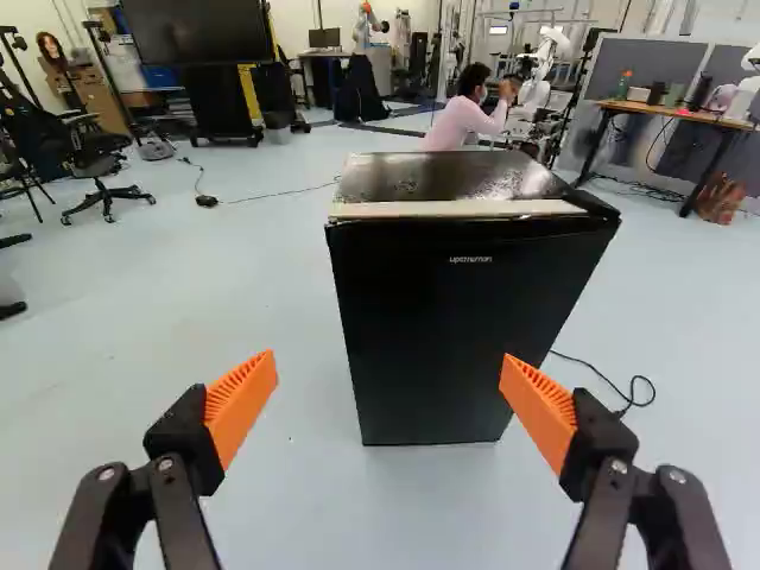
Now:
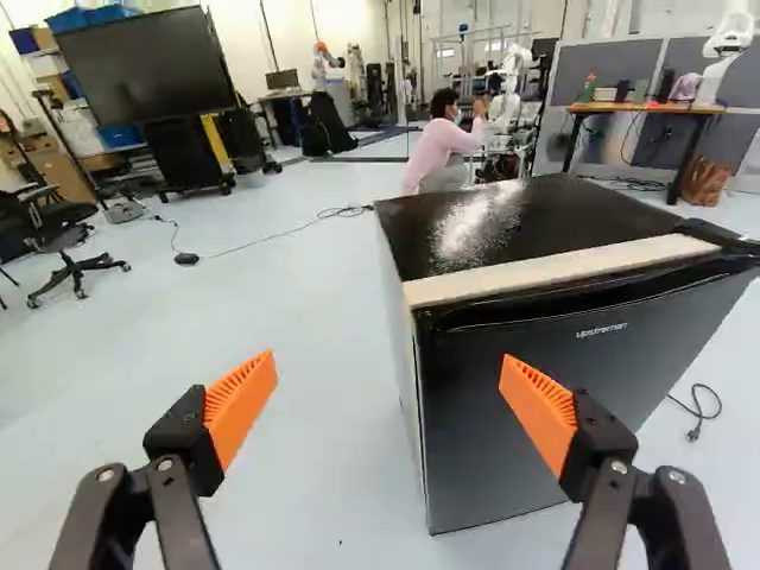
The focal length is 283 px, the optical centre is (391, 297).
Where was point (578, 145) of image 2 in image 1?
[605, 143]
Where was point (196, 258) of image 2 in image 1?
[215, 201]
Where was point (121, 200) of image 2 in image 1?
[155, 138]
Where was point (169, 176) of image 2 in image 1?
[201, 122]
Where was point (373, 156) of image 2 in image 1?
[402, 128]
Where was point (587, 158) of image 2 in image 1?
[612, 159]
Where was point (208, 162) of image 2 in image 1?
[240, 112]
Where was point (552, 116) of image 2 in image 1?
[585, 111]
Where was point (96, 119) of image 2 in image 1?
[140, 56]
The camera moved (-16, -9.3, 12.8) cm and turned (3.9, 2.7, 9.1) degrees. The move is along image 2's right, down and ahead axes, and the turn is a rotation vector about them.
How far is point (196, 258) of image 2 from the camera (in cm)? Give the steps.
Same point in image 1: (215, 201)
Lens distortion: small
Without the rotation = (215, 201) rotated by (-3.9, -2.7, -9.1) degrees = (187, 249)
Parallax in x = 187 − 196 = -9 px, too small to triangulate
Depth ≈ 224.0 cm
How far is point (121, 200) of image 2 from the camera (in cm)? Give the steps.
Same point in image 1: (155, 138)
Lens distortion: small
Without the rotation = (155, 138) rotated by (-3.9, -2.7, -9.1) degrees = (118, 196)
Parallax in y = 196 − 200 = -4 px, too small to triangulate
Depth ≈ 366.6 cm
